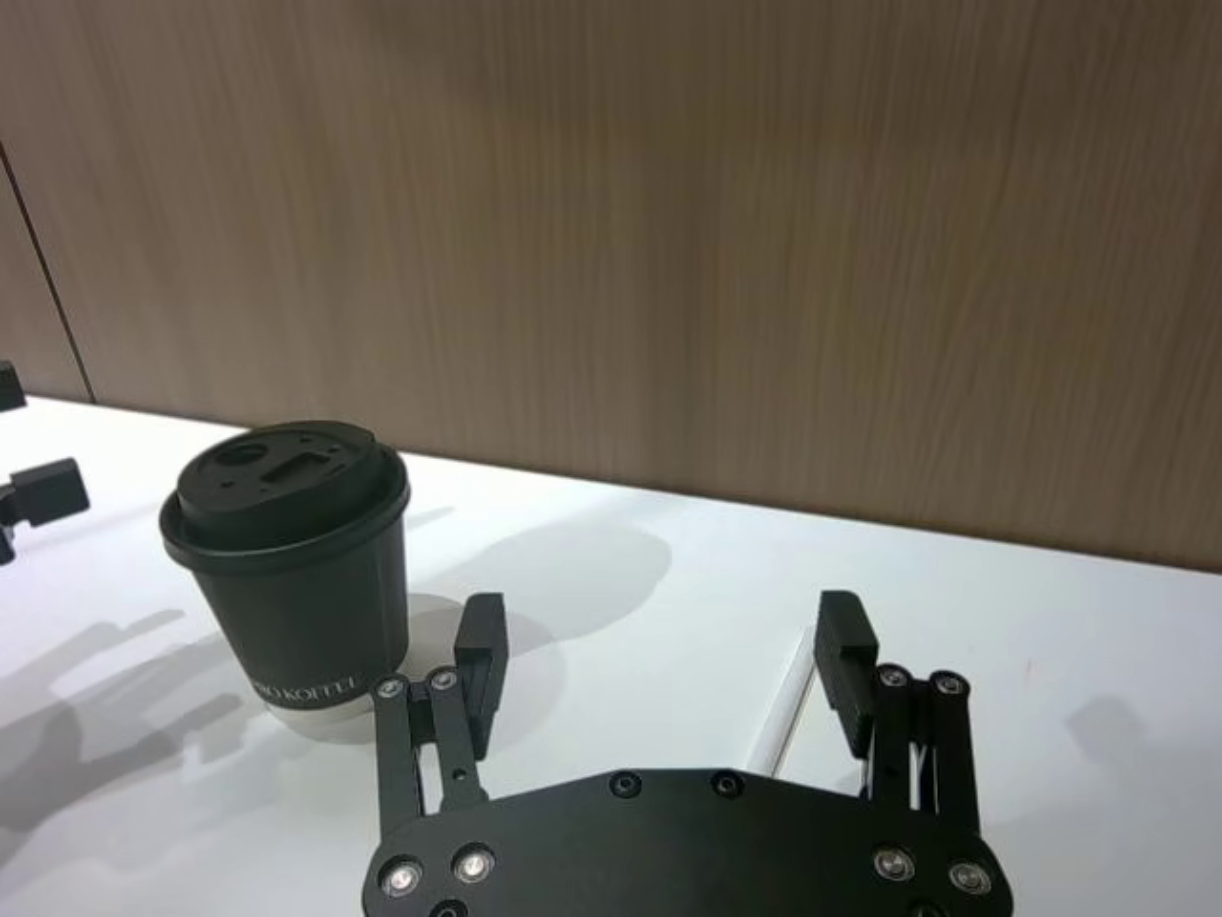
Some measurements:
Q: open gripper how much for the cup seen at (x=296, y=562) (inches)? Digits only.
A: 3.1
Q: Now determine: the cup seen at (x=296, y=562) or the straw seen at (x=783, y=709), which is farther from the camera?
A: straw
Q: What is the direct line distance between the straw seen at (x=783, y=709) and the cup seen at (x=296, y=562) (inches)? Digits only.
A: 7.9
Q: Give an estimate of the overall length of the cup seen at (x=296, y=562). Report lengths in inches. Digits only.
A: 4.4
